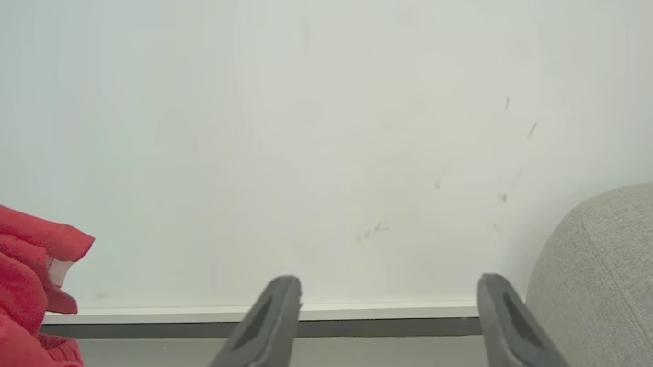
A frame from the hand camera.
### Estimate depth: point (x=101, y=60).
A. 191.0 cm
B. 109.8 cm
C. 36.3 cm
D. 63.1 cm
D.

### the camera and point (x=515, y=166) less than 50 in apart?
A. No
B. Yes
B.

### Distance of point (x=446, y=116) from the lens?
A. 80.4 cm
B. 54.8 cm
B.

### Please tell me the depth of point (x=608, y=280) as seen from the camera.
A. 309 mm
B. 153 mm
A.

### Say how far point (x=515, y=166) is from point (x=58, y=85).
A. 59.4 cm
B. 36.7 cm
A.

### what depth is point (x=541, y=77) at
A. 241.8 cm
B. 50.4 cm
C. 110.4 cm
B.

